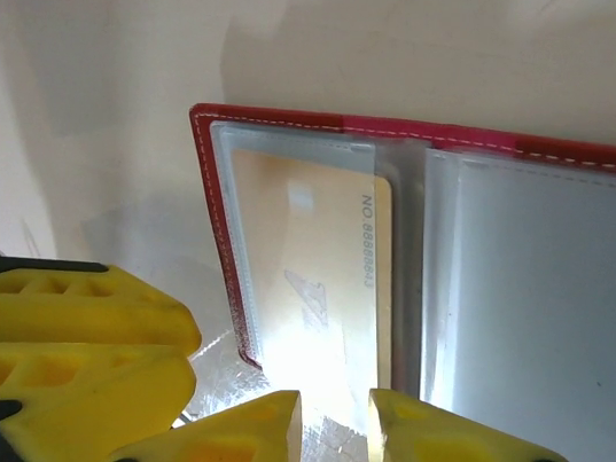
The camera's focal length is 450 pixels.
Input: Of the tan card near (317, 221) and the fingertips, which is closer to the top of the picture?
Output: The tan card near (317, 221) is nearer the top of the picture than the fingertips.
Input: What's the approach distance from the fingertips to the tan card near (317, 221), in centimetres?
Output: 3.8 cm ahead.
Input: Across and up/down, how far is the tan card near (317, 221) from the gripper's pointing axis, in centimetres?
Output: It's 0.5 cm left and 2.7 cm up in the gripper's frame.
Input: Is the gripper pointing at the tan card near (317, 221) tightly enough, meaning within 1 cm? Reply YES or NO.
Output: NO
